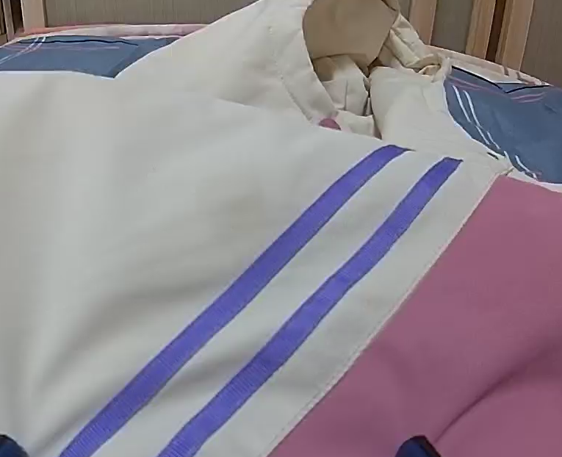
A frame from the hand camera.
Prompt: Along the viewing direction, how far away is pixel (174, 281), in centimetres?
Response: around 11.3 cm

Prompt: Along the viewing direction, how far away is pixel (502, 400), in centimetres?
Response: around 11.3 cm

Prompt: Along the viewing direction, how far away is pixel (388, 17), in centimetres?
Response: around 41.3 cm

